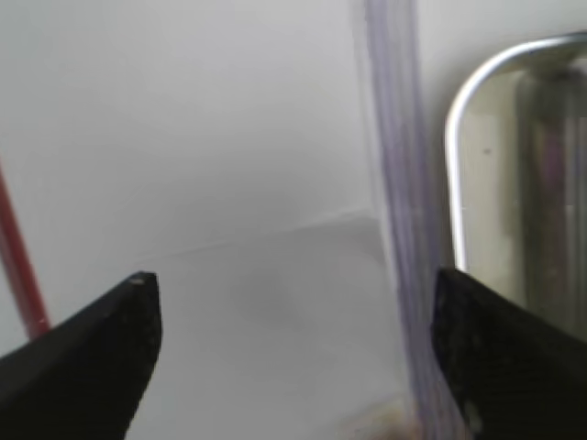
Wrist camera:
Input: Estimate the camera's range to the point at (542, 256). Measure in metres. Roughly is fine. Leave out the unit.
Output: 0.19
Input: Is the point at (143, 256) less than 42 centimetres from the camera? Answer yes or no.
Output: yes
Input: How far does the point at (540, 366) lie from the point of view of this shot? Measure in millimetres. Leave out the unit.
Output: 73
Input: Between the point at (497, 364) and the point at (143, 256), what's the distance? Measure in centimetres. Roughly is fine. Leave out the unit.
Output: 15
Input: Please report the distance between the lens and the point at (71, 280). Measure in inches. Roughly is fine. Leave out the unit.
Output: 8
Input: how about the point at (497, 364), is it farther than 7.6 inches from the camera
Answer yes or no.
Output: no
